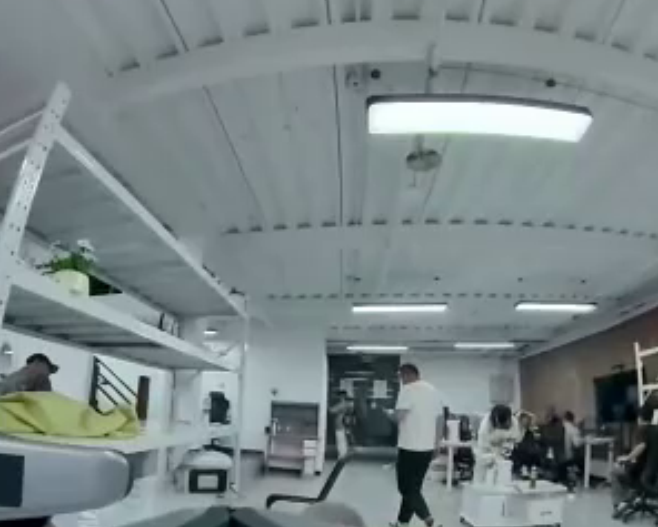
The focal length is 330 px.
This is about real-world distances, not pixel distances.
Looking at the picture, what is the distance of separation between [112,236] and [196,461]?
1.383 m

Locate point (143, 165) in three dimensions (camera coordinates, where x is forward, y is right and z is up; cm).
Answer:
(246.5, -143.1, 85.8)

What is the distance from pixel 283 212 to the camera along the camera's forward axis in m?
3.309

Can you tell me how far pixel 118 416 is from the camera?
0.938 m

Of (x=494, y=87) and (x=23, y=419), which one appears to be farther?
(x=494, y=87)

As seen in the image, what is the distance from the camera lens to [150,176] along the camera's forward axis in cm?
259.6

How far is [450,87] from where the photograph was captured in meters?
2.091

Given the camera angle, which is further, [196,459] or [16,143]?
[196,459]

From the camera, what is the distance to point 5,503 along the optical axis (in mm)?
59

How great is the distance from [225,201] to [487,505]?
155.28 inches

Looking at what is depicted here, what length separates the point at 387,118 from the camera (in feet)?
6.024

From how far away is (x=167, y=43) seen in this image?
165.2 centimetres

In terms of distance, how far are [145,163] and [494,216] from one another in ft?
10.560

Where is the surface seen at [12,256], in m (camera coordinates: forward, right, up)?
(0.566, -0.714, 0.059)

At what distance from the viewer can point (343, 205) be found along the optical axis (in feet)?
10.740

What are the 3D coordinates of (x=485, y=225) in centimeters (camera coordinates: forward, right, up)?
(350.6, 157.8, 41.2)

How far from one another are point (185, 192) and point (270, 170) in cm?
80.8

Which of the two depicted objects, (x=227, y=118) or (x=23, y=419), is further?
(x=227, y=118)

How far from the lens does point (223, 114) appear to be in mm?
2176

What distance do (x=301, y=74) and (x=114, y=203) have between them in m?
1.391

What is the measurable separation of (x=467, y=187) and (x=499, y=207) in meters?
0.482
